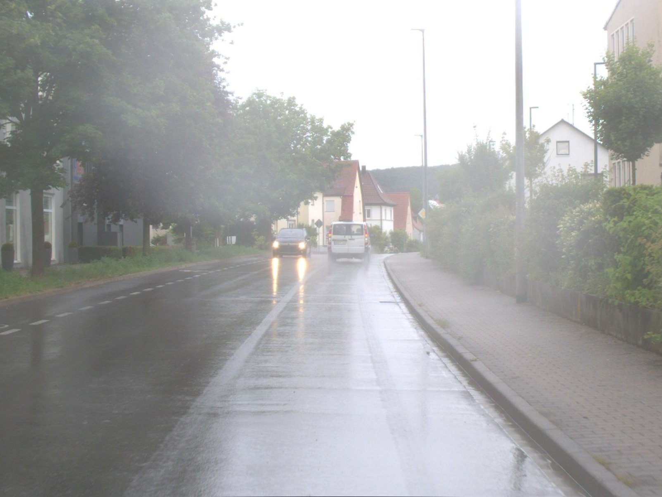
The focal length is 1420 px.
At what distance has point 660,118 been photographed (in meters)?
31.3

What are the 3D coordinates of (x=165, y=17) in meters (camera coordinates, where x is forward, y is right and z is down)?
(38.05, -4.45, -6.15)

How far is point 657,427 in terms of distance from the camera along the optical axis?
10103mm

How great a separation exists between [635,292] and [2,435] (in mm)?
8695

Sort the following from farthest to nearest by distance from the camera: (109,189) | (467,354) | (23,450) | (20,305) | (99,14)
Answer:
(109,189), (99,14), (20,305), (467,354), (23,450)

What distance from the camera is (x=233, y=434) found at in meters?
10.4

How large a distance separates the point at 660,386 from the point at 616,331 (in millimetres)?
5433

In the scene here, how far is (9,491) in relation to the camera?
8104 mm

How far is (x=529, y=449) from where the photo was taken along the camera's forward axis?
393 inches

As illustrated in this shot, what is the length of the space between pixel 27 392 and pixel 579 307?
398 inches

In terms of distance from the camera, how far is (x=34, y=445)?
32.0 feet

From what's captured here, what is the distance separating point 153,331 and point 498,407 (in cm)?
4078

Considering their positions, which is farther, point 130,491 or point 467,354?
point 467,354

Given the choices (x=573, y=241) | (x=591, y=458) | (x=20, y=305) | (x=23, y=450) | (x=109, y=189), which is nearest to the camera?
(x=591, y=458)

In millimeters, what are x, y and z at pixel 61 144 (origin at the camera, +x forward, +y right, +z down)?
(35085, -6680, -2546)

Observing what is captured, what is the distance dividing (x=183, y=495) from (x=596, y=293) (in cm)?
1229

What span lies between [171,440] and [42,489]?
196 centimetres

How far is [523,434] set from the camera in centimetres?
1064

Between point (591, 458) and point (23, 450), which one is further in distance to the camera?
point (23, 450)

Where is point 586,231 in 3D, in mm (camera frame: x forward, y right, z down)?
(20061, 3609, -240)

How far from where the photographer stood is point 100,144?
109 feet

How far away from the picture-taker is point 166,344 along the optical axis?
2071 inches

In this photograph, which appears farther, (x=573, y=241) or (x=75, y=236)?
(x=75, y=236)
